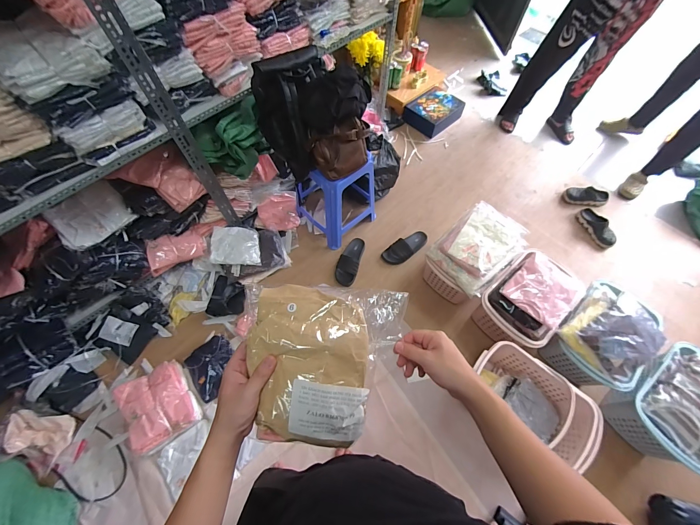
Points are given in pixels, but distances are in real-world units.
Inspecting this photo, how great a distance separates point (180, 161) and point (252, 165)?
12.10 inches

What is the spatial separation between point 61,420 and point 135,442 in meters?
0.33

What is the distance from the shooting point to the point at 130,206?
1281 millimetres

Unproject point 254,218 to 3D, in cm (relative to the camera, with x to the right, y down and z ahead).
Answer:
(-54.1, -25.1, 171.5)

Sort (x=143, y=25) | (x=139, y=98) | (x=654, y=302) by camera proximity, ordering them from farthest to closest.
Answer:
(x=654, y=302), (x=139, y=98), (x=143, y=25)

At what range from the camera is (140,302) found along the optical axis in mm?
1438

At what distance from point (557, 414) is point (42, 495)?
1.97 meters

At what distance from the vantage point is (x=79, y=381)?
1.25 meters

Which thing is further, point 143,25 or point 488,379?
point 488,379

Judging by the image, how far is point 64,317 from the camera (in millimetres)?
1339

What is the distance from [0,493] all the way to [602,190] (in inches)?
120.68

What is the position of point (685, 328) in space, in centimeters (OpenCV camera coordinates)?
(166.5, 32.7, 150.1)

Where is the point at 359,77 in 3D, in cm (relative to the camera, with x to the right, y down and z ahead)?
(3.6, -74.2, 121.4)

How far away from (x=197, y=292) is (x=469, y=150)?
1871 millimetres

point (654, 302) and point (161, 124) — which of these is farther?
point (654, 302)

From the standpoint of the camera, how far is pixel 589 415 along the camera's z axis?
1091 mm

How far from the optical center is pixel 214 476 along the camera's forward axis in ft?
1.17

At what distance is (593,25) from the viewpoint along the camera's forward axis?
1501 mm

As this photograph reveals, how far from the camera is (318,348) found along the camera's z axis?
1.260 ft

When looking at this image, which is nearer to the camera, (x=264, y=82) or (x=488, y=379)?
(x=264, y=82)

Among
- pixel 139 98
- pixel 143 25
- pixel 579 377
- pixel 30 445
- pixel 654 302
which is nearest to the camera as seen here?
pixel 143 25

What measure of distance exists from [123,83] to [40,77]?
0.19m

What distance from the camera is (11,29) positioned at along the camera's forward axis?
33.88 inches
